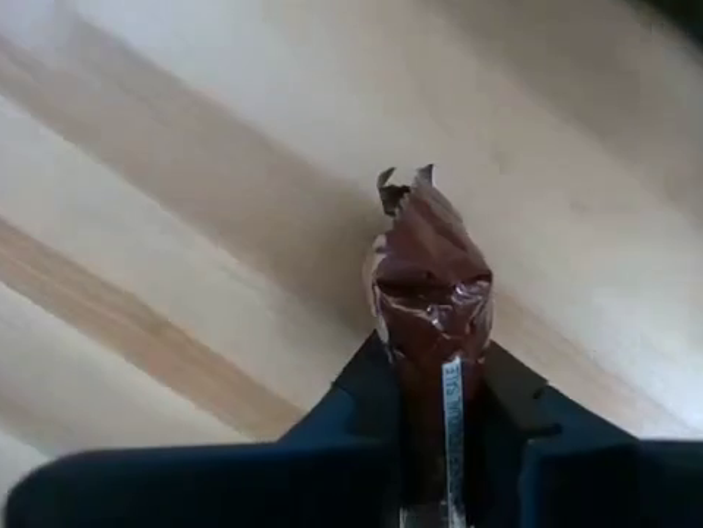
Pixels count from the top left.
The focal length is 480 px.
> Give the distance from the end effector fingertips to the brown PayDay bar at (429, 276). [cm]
3.6 cm
